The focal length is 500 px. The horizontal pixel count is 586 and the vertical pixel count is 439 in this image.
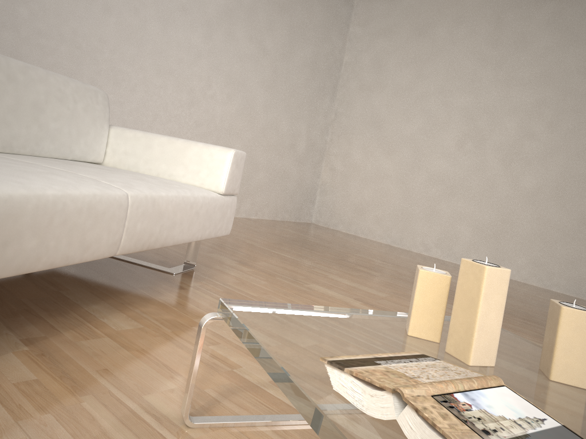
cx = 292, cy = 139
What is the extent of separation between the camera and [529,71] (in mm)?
4456

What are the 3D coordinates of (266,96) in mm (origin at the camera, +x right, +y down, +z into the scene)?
(-260, -416, 4894)

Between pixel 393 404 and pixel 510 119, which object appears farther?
pixel 510 119

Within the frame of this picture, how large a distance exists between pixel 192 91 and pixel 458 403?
384 centimetres

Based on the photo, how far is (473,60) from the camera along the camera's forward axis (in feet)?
15.8

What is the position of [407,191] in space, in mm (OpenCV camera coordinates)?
(1139, 523, 4997)

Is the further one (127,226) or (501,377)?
(127,226)

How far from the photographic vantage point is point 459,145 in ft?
15.6

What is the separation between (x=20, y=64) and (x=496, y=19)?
4194 millimetres

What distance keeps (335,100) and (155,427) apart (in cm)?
494

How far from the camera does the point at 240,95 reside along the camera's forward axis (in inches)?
183

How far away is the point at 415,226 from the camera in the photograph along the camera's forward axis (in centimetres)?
488

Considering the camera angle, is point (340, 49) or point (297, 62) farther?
point (340, 49)

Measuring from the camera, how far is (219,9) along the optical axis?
434 centimetres

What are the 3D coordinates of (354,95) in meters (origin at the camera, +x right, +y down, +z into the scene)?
(0.69, -0.50, 5.61)

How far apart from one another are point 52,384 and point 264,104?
12.9ft

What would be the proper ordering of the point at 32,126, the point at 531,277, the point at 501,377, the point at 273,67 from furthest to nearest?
the point at 273,67
the point at 531,277
the point at 32,126
the point at 501,377

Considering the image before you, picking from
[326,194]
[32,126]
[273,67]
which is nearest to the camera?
[32,126]

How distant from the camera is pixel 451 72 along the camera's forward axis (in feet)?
16.2

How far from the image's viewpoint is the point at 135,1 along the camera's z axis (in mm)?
3737

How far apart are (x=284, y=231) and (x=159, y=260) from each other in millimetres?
2167

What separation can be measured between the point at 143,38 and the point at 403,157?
9.07 feet

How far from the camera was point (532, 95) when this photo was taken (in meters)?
4.41
